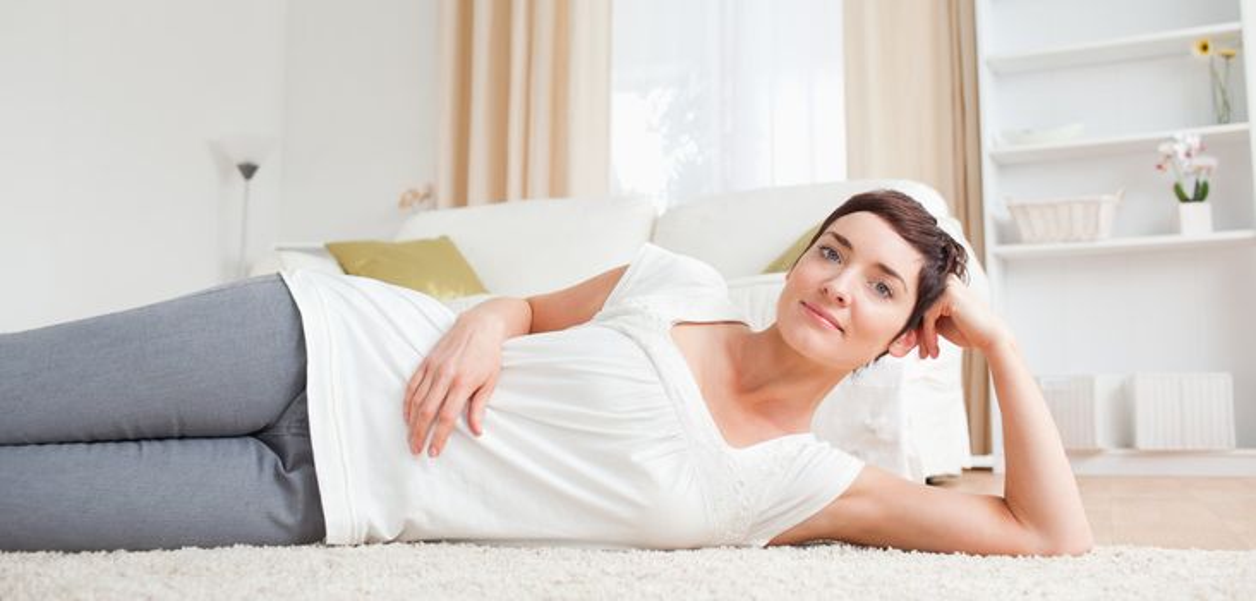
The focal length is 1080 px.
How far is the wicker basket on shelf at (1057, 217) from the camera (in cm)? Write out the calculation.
Opposite edges: (1007, 208), (1121, 198)
Actual span ≈ 37.9 cm
Span in pixels = sqrt((1121 - 1007)^2 + (208 - 198)^2) = 114 px
Distance from the camera = focal length * actual span / span in pixels = 1080 * 37.9 / 114 = 359.1 cm
